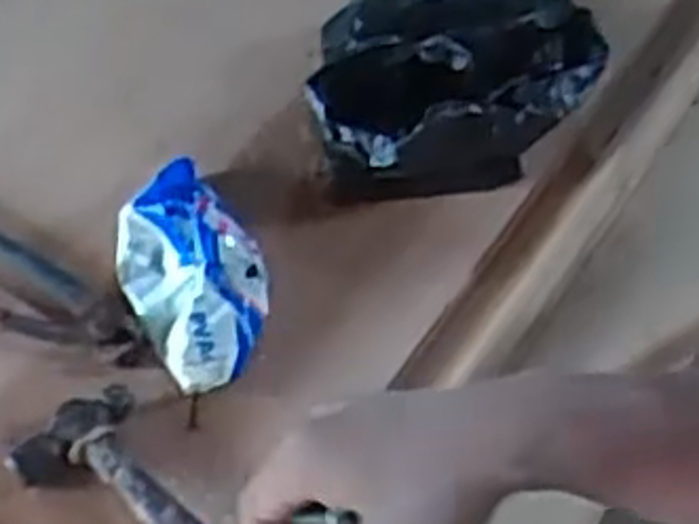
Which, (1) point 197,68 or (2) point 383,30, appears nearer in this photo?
(2) point 383,30

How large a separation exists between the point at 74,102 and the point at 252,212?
0.625 ft

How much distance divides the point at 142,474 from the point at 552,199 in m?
0.338

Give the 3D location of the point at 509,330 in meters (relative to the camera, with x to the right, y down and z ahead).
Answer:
(0.101, 0.043, 0.814)

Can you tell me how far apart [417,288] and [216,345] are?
14.4cm

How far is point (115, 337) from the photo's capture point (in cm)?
80.6

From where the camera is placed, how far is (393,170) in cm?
86.3

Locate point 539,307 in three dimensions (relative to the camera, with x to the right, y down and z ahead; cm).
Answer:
(12.2, 2.9, 82.6)

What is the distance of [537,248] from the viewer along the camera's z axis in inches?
33.76

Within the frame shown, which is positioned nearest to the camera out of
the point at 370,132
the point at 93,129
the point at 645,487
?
the point at 645,487

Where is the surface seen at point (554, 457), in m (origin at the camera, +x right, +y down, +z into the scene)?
(0.087, 0.082, 0.545)

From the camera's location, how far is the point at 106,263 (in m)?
0.876

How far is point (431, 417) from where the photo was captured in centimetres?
57.1

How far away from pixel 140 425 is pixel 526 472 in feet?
0.996

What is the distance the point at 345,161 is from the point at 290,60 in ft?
0.654

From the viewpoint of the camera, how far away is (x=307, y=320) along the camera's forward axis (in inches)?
32.49

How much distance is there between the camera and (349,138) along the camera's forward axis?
852mm

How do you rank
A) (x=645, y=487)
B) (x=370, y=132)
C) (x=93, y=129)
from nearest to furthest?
(x=645, y=487) → (x=370, y=132) → (x=93, y=129)

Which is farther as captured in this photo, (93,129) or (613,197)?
(93,129)

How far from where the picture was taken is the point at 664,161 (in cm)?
90.4

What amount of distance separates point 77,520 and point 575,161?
40.9 cm

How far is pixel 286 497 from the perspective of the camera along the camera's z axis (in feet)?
1.937
